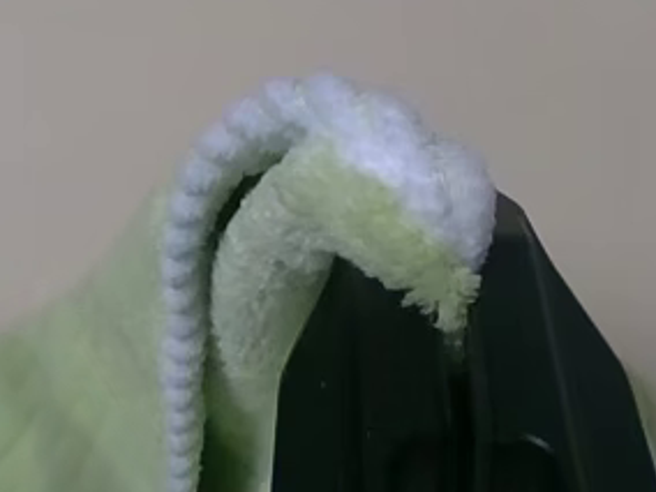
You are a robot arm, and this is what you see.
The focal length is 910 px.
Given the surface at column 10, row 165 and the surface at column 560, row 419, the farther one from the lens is the surface at column 10, row 165.
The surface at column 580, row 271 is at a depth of 36.5 centimeters.
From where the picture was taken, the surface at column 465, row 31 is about 40.7 centimeters away.
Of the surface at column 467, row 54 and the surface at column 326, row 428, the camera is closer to the surface at column 326, row 428.
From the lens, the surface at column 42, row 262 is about 37.6 centimeters away.
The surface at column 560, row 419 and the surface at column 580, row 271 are 28.8 centimeters apart.
